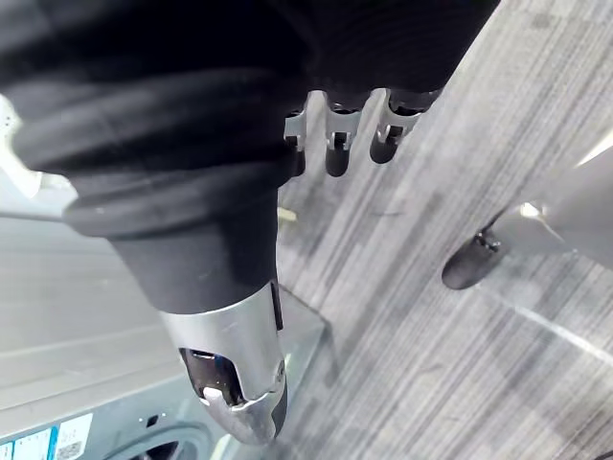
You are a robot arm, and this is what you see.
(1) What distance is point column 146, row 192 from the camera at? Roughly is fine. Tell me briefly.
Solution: Estimated at 5 centimetres.
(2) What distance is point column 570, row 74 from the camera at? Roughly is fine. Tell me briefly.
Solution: Estimated at 49 centimetres.
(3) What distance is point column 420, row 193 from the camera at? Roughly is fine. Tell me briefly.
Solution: Estimated at 62 centimetres.
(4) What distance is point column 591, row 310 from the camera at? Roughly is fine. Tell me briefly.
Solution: Estimated at 47 centimetres.
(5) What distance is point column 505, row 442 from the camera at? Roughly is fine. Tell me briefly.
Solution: Estimated at 53 centimetres.
